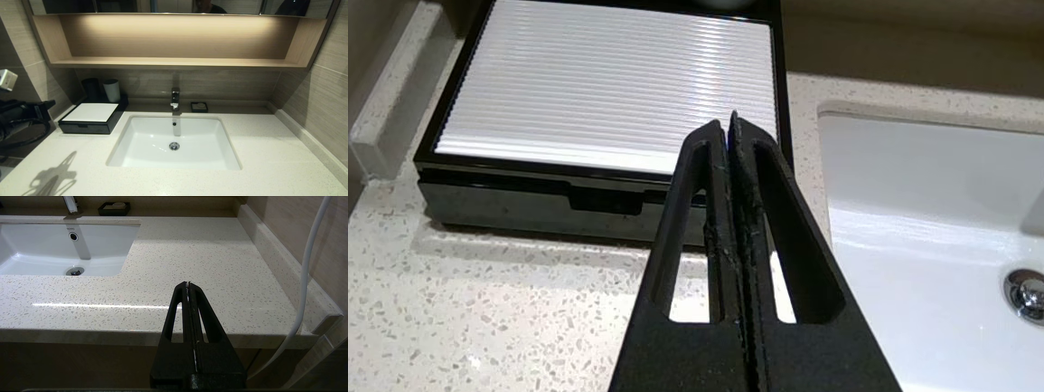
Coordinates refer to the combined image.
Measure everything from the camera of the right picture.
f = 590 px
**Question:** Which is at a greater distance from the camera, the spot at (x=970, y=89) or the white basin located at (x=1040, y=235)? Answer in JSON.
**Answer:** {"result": "white basin located at (x=1040, y=235)"}

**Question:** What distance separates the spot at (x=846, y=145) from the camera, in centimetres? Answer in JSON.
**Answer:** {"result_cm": 51}

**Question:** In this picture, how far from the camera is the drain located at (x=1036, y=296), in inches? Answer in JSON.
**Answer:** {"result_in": 22}

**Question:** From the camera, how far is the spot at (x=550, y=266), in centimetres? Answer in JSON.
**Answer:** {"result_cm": 36}

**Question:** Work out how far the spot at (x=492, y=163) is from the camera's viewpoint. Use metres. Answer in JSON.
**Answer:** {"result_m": 0.32}

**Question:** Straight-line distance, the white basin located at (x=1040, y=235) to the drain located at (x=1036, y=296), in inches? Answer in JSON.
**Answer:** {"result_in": 3}

